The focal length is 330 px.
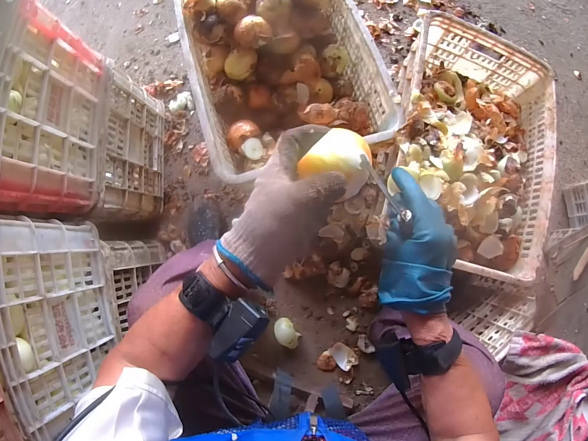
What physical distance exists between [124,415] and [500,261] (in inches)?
28.35

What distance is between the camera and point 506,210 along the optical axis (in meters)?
0.594

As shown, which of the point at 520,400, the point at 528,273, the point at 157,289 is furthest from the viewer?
the point at 528,273

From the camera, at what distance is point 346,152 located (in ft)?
0.919

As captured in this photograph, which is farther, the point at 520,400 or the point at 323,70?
the point at 323,70

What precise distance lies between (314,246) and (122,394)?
1.896 ft

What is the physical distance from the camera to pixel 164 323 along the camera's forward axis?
0.295 m

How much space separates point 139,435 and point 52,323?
0.916ft

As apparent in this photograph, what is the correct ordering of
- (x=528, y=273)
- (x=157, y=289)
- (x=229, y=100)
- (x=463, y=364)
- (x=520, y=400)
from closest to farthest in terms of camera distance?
(x=463, y=364)
(x=157, y=289)
(x=520, y=400)
(x=528, y=273)
(x=229, y=100)

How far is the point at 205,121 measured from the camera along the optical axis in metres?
0.551

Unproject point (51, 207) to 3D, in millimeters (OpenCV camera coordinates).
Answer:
(-411, -25, 443)

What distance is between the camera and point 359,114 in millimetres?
660

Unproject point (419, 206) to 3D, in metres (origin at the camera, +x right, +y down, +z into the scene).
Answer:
(0.126, -0.015, 0.312)

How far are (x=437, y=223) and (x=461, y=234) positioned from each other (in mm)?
361

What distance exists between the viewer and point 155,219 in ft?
2.572

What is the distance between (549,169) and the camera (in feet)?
1.708

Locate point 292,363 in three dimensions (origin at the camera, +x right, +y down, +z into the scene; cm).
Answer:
(-0.4, 37.0, 79.1)

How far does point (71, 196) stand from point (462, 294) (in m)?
0.899

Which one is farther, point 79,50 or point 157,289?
point 79,50

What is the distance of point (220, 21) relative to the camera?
1.945 feet

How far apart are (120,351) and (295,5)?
701 mm

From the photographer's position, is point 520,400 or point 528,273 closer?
point 520,400

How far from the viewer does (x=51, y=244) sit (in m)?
0.389
